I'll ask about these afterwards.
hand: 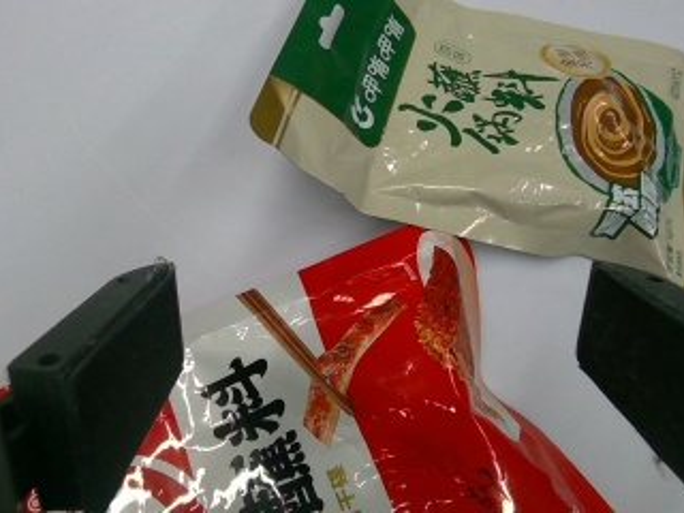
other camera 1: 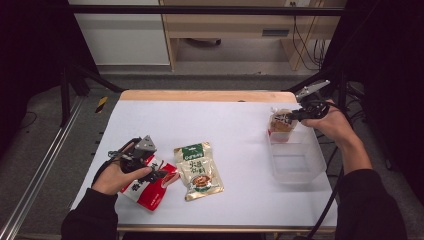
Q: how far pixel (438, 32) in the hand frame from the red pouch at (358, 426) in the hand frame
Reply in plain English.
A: Straight-line distance, pixel (438, 32) in the hand frame to the red pouch at (358, 426) in the hand frame: 17.2 centimeters.
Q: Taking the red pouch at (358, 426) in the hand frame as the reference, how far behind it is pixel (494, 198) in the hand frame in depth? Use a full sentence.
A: With the red pouch at (358, 426) in the hand frame set to zero depth, pixel (494, 198) in the hand frame sits at 2.5 centimeters.
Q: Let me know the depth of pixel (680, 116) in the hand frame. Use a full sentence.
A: The distance from the camera to pixel (680, 116) in the hand frame is 19.7 centimeters.
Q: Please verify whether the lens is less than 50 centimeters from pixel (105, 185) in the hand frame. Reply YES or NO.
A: YES
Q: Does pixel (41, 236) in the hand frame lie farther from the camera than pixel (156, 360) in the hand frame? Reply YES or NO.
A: YES
